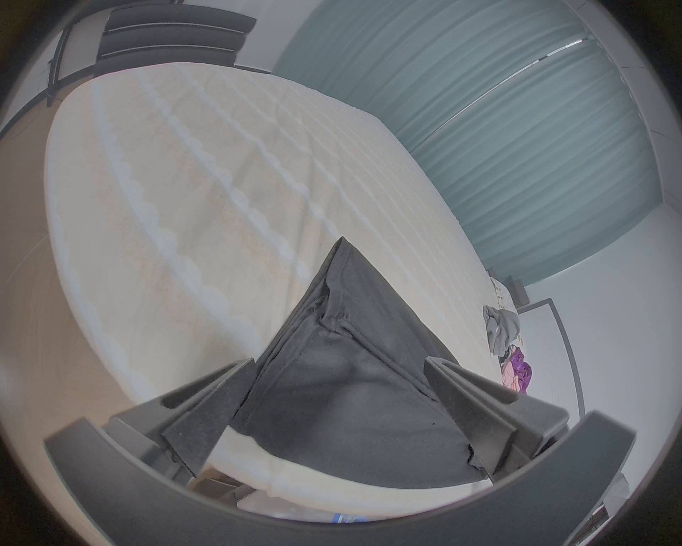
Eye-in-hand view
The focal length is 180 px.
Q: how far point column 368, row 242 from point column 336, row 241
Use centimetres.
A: 6.8 centimetres
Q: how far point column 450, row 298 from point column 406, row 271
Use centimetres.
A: 18.9 centimetres
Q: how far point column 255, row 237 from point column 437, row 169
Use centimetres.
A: 161.3 centimetres
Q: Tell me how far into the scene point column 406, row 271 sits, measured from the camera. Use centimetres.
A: 29.7 centimetres
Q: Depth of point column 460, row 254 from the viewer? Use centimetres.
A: 68.0 centimetres
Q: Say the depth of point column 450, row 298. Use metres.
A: 0.393 metres
